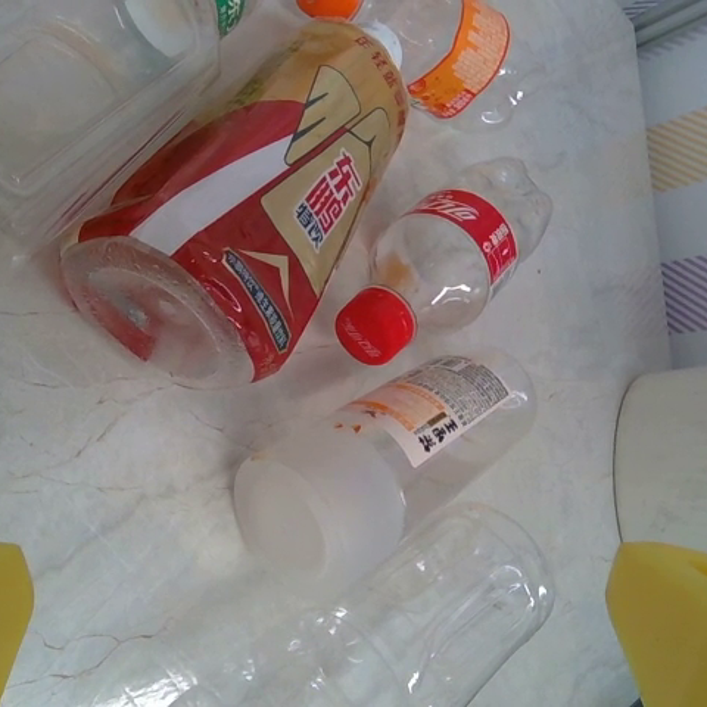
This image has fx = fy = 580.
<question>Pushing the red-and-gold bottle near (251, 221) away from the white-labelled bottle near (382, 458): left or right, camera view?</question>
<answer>Left.</answer>
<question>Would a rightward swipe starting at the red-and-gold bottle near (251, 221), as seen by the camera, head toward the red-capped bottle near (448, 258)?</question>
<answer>Yes.</answer>
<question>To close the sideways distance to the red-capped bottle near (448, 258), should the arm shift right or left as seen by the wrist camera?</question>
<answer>Right.</answer>
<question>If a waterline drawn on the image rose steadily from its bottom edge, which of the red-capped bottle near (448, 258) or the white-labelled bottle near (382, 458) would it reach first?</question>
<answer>The white-labelled bottle.</answer>
